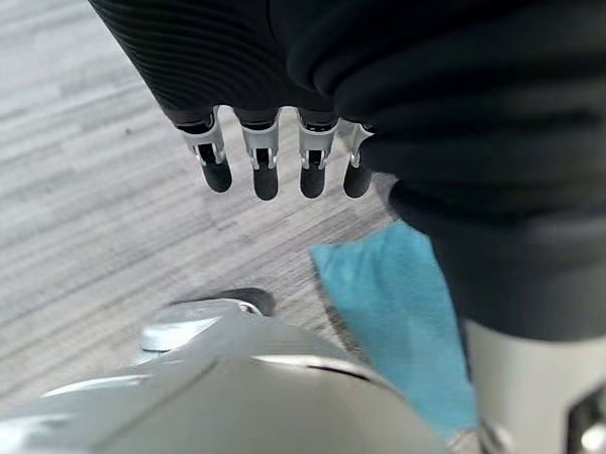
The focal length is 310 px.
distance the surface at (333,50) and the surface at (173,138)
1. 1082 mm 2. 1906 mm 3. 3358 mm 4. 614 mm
4
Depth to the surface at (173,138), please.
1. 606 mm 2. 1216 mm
1
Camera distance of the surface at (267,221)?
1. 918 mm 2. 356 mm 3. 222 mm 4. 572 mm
4
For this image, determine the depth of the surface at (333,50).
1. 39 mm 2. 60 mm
2
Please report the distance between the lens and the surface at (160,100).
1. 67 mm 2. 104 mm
2
